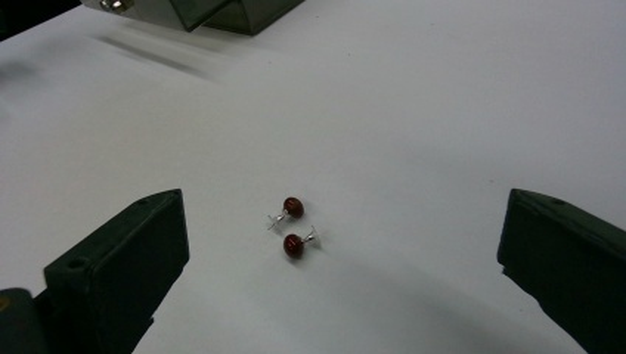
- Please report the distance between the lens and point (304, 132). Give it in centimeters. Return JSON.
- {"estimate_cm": 20.8}
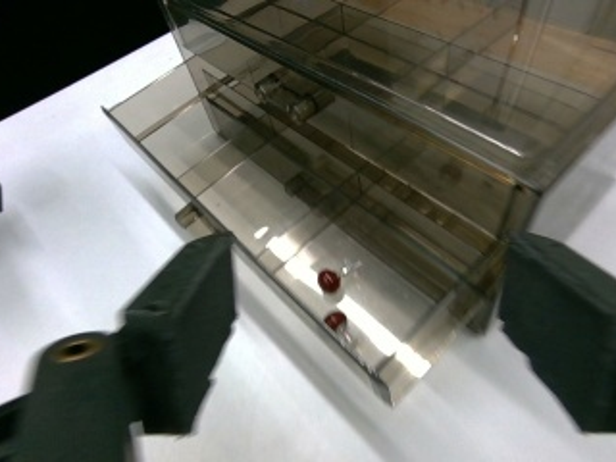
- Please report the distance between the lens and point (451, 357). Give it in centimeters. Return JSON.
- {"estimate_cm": 19.3}
